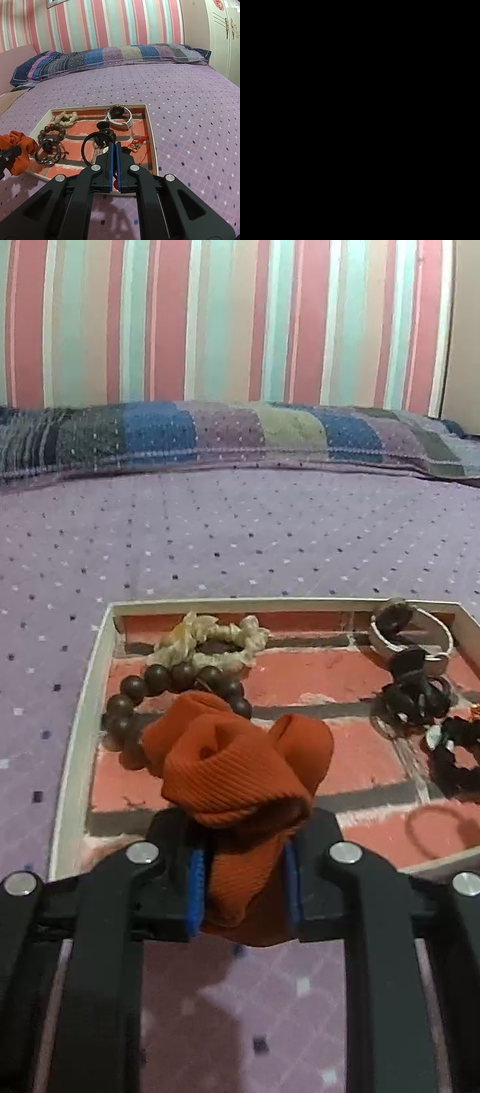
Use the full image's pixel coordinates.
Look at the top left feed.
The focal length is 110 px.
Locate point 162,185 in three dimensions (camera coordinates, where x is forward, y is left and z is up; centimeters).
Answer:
(6.6, -3.0, -4.5)

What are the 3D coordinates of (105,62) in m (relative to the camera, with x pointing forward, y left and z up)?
(0.855, 0.116, 0.474)

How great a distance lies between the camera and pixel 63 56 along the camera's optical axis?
110.9 cm

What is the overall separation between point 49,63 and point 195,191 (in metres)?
1.392

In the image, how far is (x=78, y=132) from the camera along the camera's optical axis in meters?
0.305

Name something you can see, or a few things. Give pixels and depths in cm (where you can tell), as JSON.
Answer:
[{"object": "small red-and-gold charm", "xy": [138, 145], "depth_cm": 25.1}, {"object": "black hair tie", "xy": [87, 148]}]

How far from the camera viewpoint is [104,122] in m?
0.260

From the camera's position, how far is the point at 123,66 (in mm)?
827

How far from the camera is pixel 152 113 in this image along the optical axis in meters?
0.343

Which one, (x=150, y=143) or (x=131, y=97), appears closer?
(x=150, y=143)

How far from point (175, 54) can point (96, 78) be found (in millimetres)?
794

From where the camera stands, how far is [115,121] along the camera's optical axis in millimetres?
329

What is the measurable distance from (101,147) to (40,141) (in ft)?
0.583

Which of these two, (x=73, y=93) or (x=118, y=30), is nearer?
(x=73, y=93)

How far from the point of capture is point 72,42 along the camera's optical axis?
4.039 ft

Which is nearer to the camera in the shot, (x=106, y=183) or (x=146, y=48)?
(x=106, y=183)

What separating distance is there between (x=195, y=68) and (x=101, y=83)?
0.816 metres

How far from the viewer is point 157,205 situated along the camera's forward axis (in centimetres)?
4.5
